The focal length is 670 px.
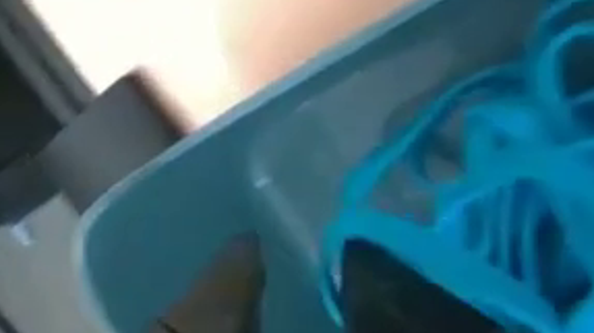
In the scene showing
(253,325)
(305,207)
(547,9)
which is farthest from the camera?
(305,207)

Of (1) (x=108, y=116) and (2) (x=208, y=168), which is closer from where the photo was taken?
(2) (x=208, y=168)

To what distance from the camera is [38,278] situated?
1.662 metres

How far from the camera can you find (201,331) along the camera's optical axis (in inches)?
2.79

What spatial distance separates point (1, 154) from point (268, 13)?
1.720ft

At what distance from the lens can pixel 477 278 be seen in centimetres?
14.0

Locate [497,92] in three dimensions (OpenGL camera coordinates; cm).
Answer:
(3.9, 1.5, -13.6)

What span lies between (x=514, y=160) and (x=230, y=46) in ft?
0.247

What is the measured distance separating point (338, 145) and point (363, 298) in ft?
0.253

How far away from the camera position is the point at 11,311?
178.5cm

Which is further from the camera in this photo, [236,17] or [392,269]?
[236,17]

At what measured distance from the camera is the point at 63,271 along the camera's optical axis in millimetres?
1609

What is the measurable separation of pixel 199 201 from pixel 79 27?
64 millimetres

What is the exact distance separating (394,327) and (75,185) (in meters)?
0.147

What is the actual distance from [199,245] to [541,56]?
85 mm

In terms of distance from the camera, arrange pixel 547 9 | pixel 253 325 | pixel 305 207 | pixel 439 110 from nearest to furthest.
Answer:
pixel 253 325 < pixel 547 9 < pixel 439 110 < pixel 305 207

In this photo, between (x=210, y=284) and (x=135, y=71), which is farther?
(x=135, y=71)

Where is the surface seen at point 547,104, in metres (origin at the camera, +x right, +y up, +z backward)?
(0.044, 0.011, -0.122)

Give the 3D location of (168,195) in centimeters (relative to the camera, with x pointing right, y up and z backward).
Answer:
(-2.9, -0.6, -14.7)

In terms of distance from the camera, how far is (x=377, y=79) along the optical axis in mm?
154

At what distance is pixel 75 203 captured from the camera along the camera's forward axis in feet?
0.695

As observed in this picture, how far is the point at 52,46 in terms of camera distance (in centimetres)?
18.9

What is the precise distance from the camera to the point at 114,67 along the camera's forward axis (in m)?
0.185
